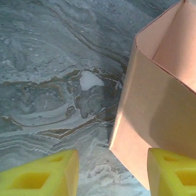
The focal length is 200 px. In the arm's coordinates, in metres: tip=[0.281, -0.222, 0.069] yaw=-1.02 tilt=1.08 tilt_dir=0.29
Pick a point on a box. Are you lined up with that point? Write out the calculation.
Box: pixel (173, 94)
Where the gripper would land, going straight down: (78, 175)
Gap right in the image ≈ 0.009 m
Gap up in the image ≈ 0.018 m
Image right, in the arm's axes = (cos(yaw), sin(yaw)) = (cos(-1.02), sin(-1.02)) = (0.523, -0.852)
Image up, in the arm's axes = (-sin(yaw), cos(yaw)) = (0.852, 0.523)
Move = gap right × image right + gap up × image up = 0.009 × (0.523, -0.852) + 0.018 × (0.852, 0.523) = (0.020, 0.002) m
Target = tip + move = (0.281, -0.222) + (0.020, 0.002) = (0.301, -0.220) m
Length of the move = √(0.020² + 0.002²) = 0.02010 m
Lined up (within 0.02 m)? 0.02010 ≥ 0.02, so no
